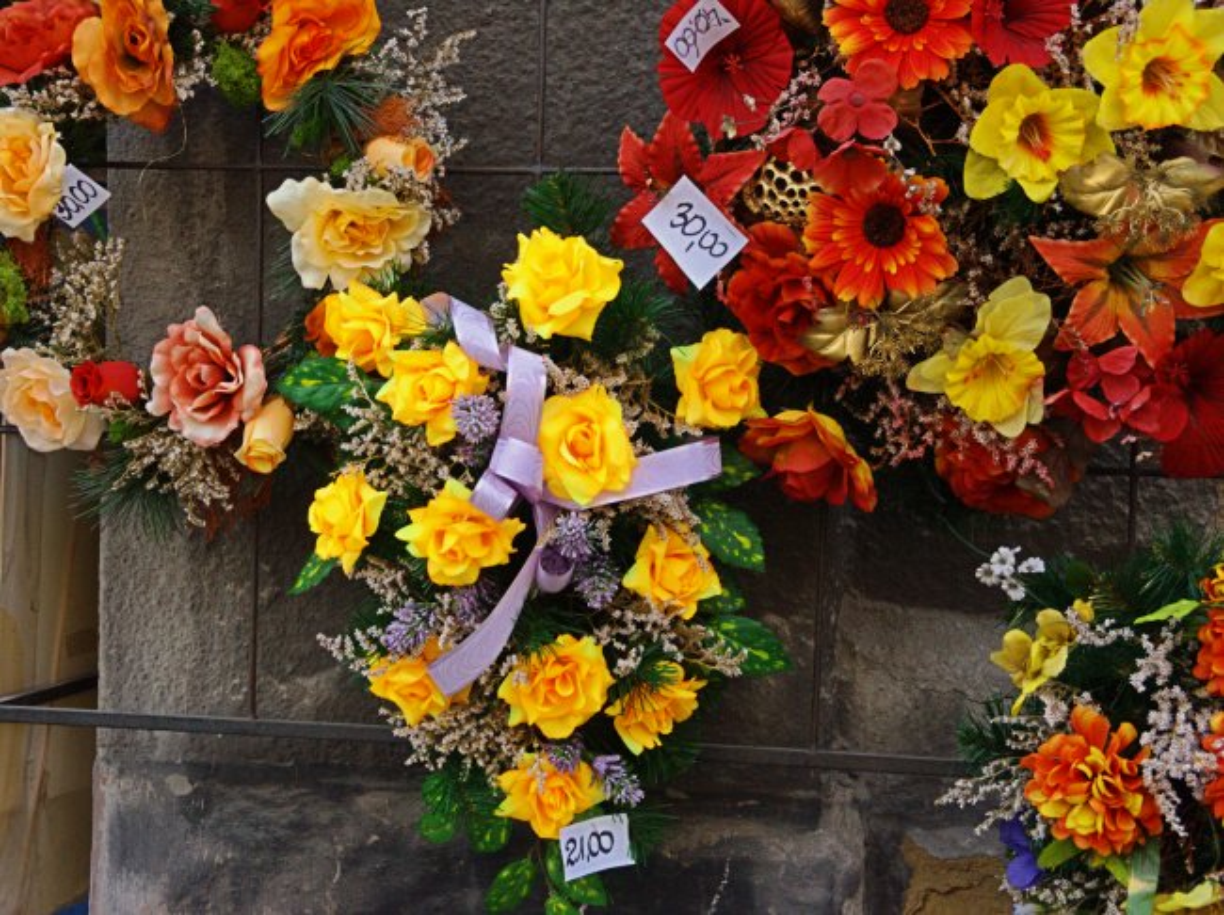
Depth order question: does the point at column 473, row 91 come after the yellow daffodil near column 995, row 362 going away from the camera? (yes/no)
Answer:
Yes
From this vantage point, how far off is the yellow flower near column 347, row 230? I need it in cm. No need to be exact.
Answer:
It's about 126 centimetres away.
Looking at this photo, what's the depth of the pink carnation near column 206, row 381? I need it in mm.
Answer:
1280 millimetres.
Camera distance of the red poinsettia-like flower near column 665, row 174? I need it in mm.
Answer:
1225 millimetres or so.
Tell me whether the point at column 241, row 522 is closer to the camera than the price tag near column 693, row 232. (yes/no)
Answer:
No
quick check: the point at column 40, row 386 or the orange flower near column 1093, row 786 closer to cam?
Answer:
The orange flower near column 1093, row 786 is closer to the camera.
